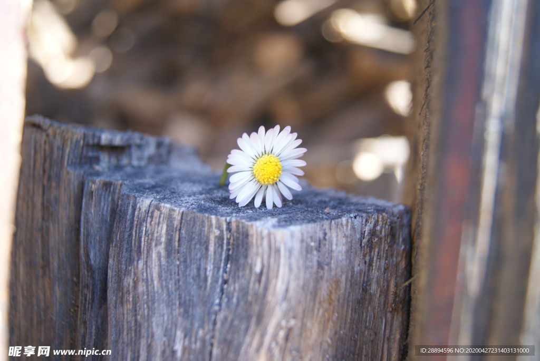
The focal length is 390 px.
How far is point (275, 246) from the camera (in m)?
0.083
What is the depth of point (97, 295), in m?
0.105
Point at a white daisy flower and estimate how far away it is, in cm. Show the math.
Position in the image: (266, 167)
Opposite edges: (238, 203), (292, 133)
Size in pixels = sqrt((292 - 238)**2 + (203 - 133)**2) = 88 px
Actual size ~ 2.4 cm
Depth = focal length * actual size / size in pixels = 390 * 2.4 / 88 = 10.6 cm
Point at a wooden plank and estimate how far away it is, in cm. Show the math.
Position in the image: (199, 260)
Opposite edges: (21, 225), (407, 298)
Size in pixels = sqrt((407 - 21)**2 + (298 - 225)**2) = 393 px
Actual size ~ 9.8 cm
Depth = focal length * actual size / size in pixels = 390 * 9.8 / 393 = 9.7 cm
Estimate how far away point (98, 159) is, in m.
0.129
